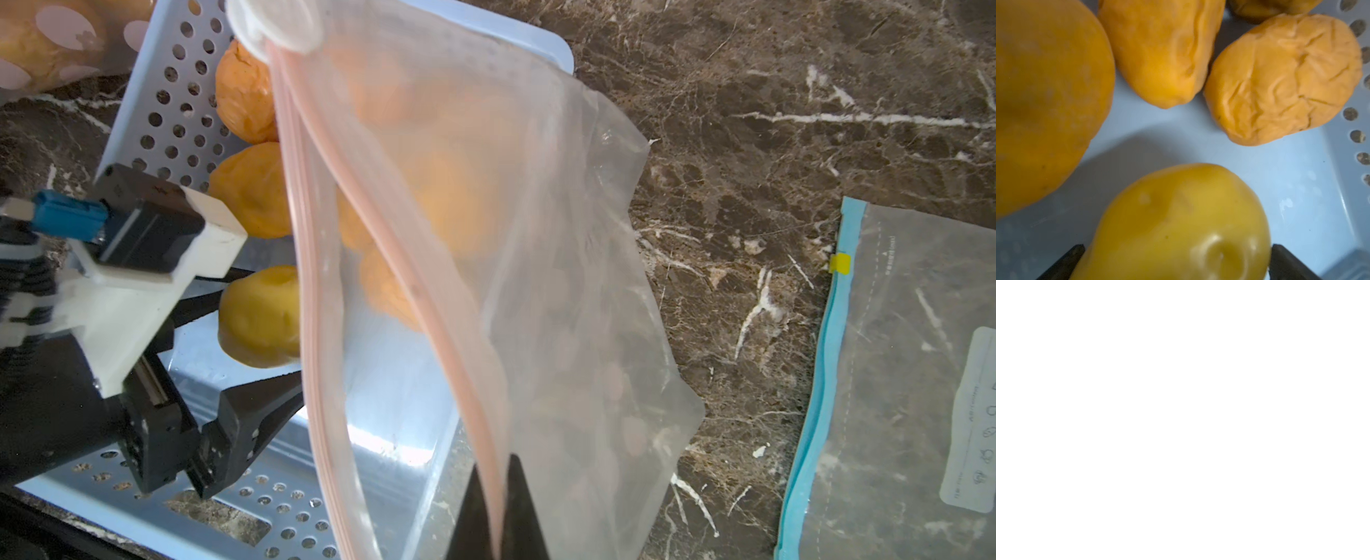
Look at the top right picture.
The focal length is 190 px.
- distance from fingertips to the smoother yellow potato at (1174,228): 43 millimeters
